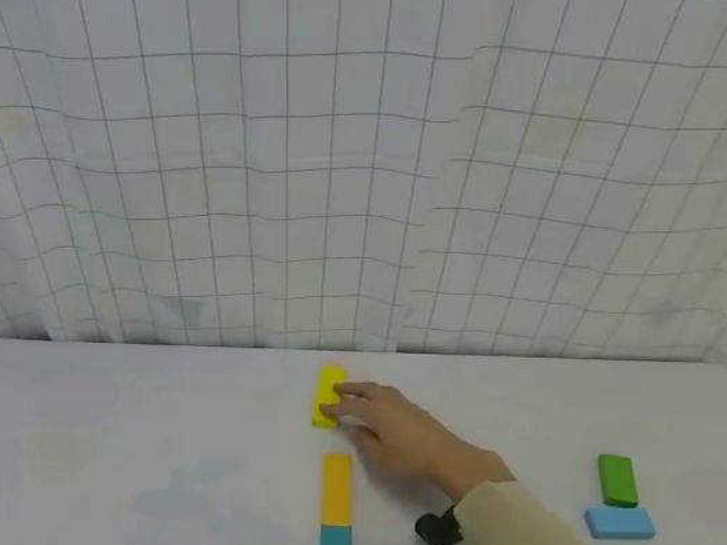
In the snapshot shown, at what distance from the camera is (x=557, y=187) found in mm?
731

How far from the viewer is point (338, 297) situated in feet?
2.67

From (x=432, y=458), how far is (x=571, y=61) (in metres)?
0.42

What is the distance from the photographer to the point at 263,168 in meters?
0.67

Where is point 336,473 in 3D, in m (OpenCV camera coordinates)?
(-0.029, 0.237, 0.697)

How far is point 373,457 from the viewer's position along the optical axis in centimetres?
68.2

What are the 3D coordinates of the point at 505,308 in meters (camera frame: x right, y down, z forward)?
(0.173, 0.050, 0.847)

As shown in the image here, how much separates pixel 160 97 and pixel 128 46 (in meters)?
0.06

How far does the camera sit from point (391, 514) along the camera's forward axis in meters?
0.66

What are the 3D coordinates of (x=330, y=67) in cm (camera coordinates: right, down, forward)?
(-3.2, -20.8, 61.2)

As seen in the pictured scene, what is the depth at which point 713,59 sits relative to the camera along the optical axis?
0.64m

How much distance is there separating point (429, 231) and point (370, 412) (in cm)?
23.1

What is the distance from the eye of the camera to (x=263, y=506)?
0.66 meters

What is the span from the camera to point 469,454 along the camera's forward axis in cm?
60.8

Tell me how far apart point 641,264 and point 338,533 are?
0.47 meters

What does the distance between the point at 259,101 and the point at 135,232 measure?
0.731 feet

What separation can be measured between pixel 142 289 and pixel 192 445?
0.22m

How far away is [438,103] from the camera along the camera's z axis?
0.65m
